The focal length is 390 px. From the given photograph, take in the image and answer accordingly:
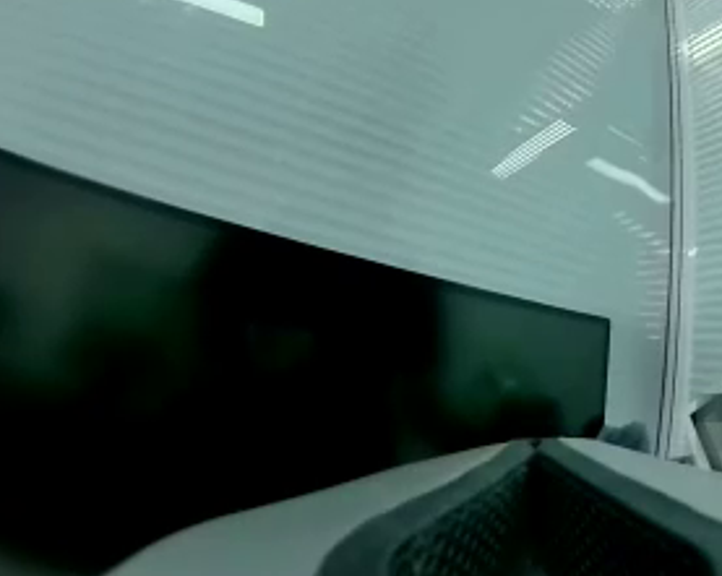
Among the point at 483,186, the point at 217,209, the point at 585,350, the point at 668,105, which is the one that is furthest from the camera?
the point at 668,105

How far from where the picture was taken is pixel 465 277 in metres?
0.487

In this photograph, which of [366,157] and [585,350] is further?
[366,157]

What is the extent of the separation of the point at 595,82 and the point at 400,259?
0.487 metres

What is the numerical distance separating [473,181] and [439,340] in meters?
0.298

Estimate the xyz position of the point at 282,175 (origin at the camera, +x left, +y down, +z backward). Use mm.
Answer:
(92, -124, -458)

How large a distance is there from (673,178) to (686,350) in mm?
339

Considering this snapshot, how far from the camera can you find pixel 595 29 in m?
0.560

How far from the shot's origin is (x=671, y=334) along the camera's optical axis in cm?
52.3

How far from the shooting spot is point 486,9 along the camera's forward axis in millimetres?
517

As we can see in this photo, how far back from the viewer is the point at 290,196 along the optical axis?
458 mm

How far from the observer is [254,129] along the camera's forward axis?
454 mm

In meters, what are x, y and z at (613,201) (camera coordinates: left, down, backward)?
(-0.403, -0.141, -0.537)

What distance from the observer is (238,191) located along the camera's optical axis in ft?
1.471

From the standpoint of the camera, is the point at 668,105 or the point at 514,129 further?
the point at 668,105

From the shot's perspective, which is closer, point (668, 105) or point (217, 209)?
point (217, 209)

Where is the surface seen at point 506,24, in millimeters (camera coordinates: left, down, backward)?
(-204, -428, -523)

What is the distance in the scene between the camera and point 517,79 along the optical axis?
0.519 metres

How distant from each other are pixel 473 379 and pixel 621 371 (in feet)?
1.327

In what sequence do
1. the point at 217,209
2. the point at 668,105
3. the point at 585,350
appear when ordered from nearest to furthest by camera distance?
1. the point at 585,350
2. the point at 217,209
3. the point at 668,105

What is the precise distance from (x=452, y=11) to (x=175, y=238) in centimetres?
51.5

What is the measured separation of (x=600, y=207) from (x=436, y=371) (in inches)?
17.82

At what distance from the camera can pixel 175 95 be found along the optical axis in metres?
0.440
